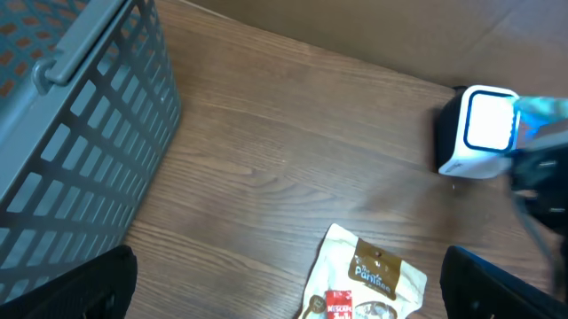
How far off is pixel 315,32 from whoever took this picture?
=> 0.499 metres.
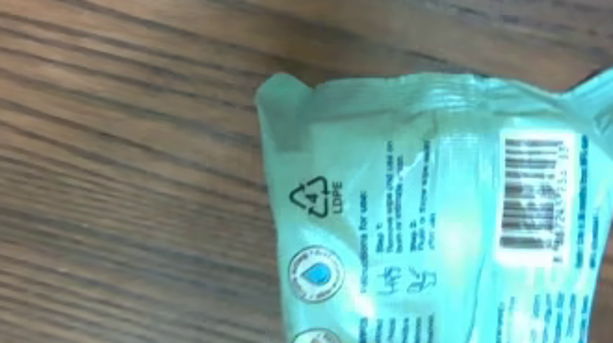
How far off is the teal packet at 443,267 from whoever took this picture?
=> 0.144 metres.
